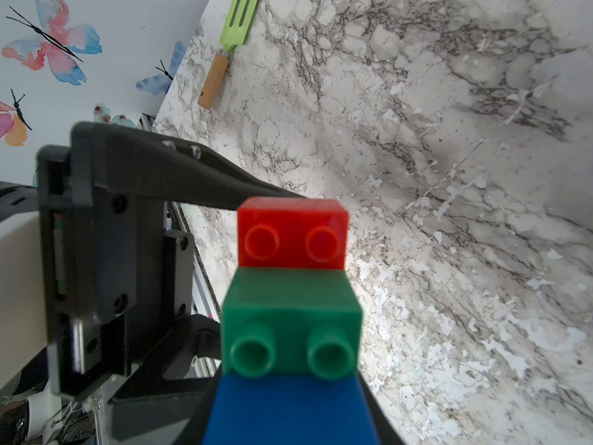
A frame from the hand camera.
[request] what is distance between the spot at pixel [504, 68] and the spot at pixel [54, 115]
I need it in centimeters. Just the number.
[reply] 73.5
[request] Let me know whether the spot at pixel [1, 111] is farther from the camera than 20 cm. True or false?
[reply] true
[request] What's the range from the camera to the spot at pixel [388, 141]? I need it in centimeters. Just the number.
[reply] 24.3
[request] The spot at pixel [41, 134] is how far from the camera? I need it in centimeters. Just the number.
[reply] 49.6
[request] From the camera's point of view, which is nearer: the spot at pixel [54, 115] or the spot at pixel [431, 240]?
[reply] spot at pixel [431, 240]
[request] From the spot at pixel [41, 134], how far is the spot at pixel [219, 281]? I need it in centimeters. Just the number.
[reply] 52.0
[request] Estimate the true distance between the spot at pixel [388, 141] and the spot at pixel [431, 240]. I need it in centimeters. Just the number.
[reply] 9.2
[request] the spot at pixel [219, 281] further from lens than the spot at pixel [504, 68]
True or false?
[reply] true
